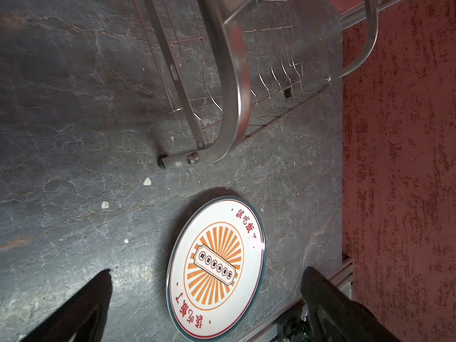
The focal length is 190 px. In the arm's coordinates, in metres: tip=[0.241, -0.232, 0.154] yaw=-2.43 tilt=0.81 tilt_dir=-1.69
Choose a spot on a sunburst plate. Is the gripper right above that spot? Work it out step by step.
Sunburst plate: at (215, 266)
Spot straight below the gripper: (125, 223)
Offset right in the image ≈ 0.122 m
Offset up in the image ≈ -0.073 m
Image right, in the arm's axes = (cos(yaw), sin(yaw)) = (cos(-2.43), sin(-2.43)) = (-0.757, -0.653)
Image up, in the arm's axes = (-sin(yaw), cos(yaw)) = (0.653, -0.757)
Move = offset right × image right + offset up × image up = 0.122 × (-0.757, -0.653) + (-0.073) × (0.653, -0.757) = (-0.140, -0.024) m
Target = tip + move = (0.241, -0.232) + (-0.140, -0.024) = (0.101, -0.256) m
Length of the move = √((-0.140)² + (-0.024)²) = 0.142 m
Lined up (within 0.02 m)? 0.142 ≥ 0.02, so no
